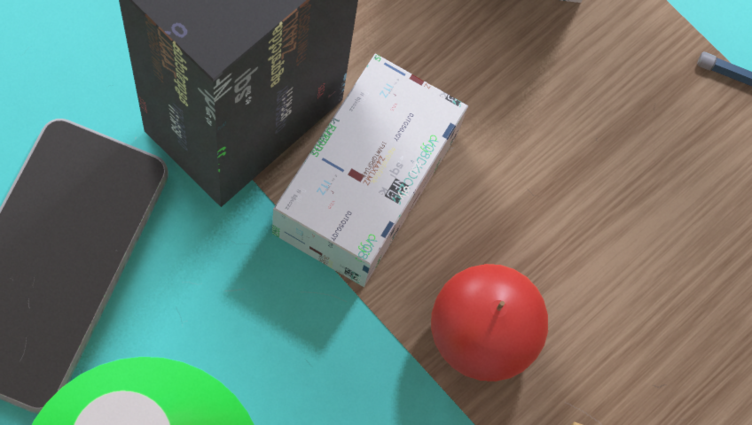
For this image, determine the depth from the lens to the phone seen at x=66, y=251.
730 mm
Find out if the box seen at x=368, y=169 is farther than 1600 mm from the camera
no
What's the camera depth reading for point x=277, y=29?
609 mm
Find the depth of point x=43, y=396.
703 mm
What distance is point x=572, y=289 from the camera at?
757 mm
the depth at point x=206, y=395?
468 mm
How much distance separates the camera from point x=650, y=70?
808 mm
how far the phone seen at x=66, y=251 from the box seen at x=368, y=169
172 mm
